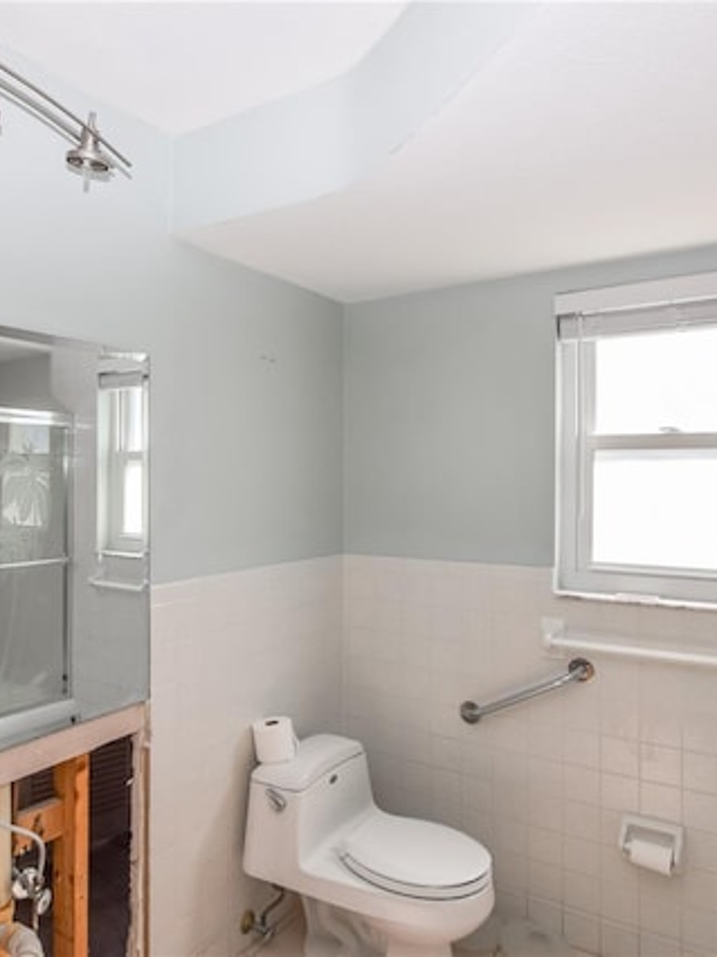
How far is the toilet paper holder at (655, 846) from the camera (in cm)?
209.8
